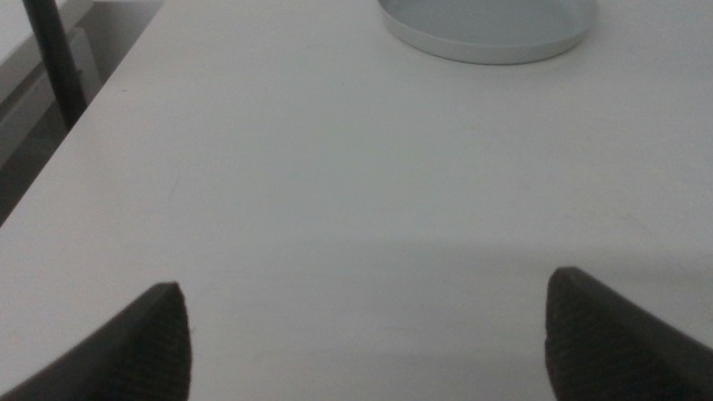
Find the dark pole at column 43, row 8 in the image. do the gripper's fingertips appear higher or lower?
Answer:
lower
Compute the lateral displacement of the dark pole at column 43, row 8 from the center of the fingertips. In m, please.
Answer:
0.198 to the left
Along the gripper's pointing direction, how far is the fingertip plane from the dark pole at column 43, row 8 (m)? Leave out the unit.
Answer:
0.285
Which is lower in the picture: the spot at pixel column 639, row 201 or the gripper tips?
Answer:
the gripper tips
